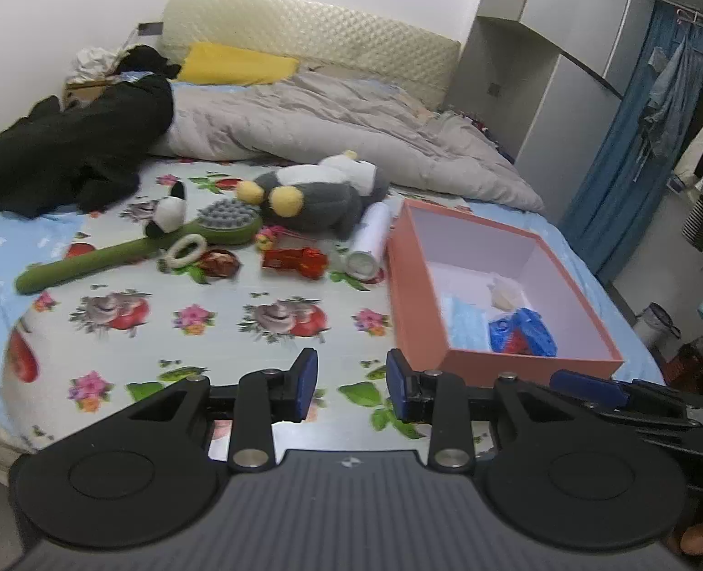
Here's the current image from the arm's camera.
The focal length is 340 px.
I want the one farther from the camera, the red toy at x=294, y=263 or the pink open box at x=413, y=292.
The red toy.
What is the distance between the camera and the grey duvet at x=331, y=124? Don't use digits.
Eight hundred thirty-nine millimetres.
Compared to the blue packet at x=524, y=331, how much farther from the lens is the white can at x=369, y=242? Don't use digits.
One hundred one millimetres.
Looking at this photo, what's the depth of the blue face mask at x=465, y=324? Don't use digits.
Five hundred thirteen millimetres.
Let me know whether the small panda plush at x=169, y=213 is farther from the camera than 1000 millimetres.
No.
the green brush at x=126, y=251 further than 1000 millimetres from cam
No.
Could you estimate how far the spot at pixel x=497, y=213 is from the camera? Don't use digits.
Nine hundred forty-three millimetres.
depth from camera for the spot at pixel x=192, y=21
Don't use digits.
One thousand three hundred sixty-seven millimetres.
